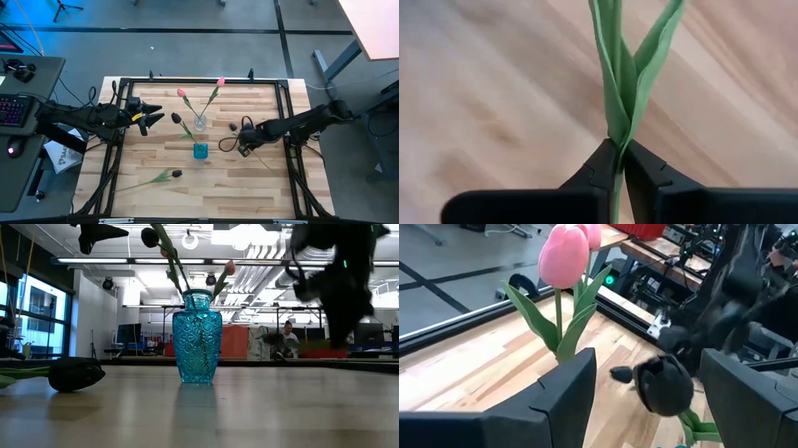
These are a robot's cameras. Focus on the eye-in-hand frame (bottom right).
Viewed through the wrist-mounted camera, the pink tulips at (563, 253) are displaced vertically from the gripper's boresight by 3 cm up.
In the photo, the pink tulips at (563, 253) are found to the left of the gripper.
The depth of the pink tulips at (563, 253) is 17 cm.
